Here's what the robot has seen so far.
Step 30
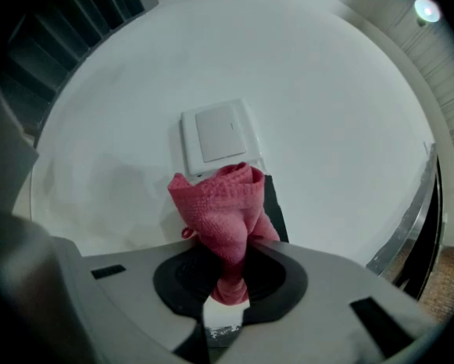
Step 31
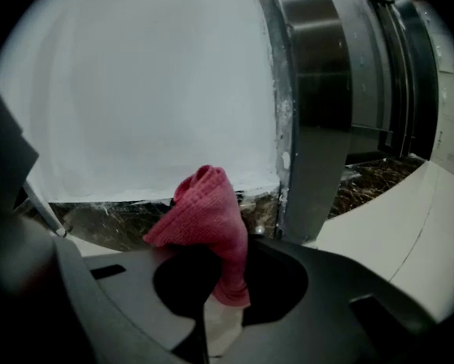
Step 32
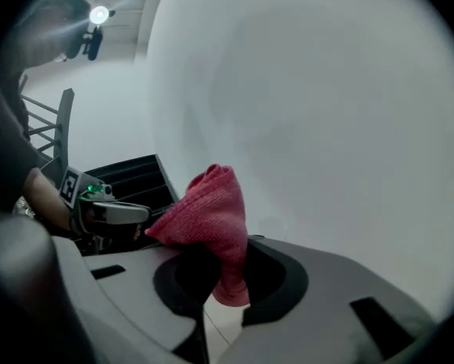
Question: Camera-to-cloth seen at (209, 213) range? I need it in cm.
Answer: 8.0

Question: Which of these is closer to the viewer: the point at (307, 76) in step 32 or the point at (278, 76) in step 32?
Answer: point at (307, 76) in step 32

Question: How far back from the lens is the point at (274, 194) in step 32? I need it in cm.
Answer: 15.0

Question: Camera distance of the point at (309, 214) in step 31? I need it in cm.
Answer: 12.4

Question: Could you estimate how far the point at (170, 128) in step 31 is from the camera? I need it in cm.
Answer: 10.2

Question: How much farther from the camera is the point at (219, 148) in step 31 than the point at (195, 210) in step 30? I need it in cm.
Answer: 3.8

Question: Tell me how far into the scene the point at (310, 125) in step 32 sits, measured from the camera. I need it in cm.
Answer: 8.8

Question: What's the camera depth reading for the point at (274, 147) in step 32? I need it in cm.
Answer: 12.7

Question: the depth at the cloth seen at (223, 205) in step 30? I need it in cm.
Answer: 7.5

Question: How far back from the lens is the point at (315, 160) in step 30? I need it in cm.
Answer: 12.4

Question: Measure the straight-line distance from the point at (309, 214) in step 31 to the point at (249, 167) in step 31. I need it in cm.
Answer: 9.4

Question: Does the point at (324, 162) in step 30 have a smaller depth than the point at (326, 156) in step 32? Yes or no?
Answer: No.

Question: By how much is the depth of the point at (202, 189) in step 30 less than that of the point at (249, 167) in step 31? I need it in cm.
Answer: 4.7

